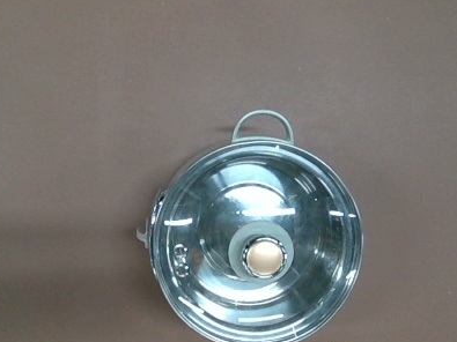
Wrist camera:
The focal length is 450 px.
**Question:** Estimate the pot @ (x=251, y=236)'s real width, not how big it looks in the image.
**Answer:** 24.2cm

